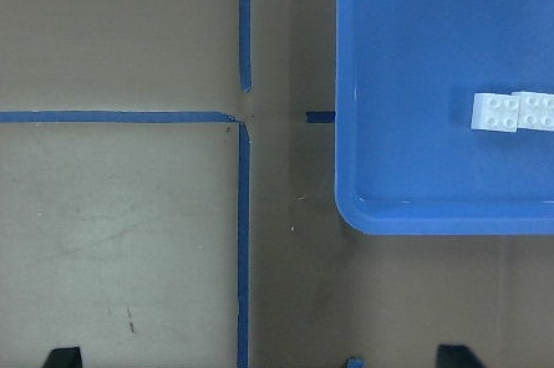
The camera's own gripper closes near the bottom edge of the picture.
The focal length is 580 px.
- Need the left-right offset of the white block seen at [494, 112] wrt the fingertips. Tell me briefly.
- For the white block seen at [494, 112]: 22.5cm to the right.
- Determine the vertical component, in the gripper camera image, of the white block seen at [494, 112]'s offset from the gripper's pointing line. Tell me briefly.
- Just 4.7cm up.
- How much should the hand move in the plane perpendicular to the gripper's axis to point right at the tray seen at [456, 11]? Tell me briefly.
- Approximately 19.7cm to the right and 13.6cm up.
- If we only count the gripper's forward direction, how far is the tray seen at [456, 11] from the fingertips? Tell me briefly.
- Approximately 37.3cm.
